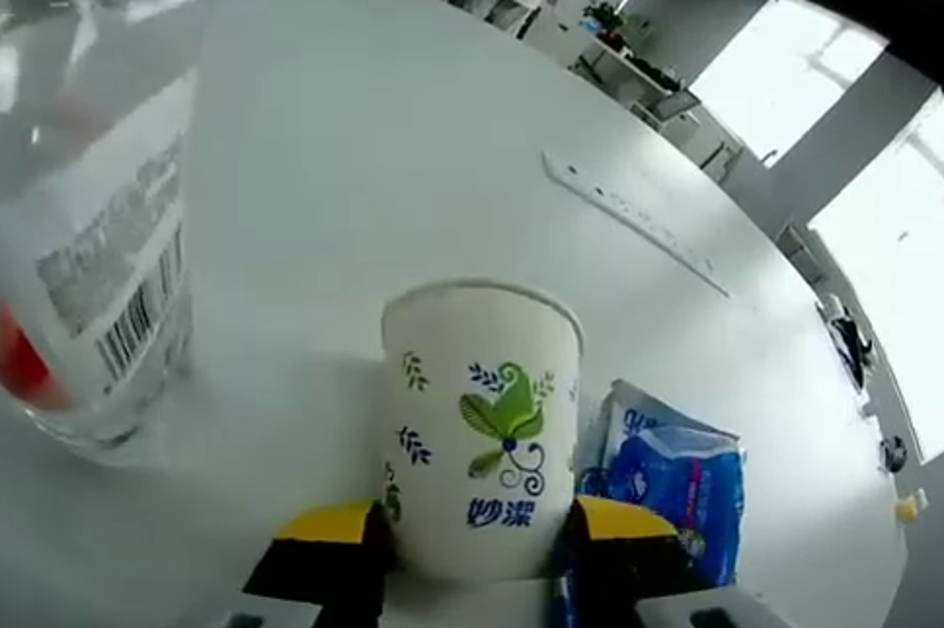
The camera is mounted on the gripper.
### would the paper cup at (482, 435) be more than 1 inch across
Format: JSON
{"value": true}

### Next: the blue packet at (681, 484) or the paper cup at (482, 435), which is closer to the camera? Format: JSON
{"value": "paper cup"}

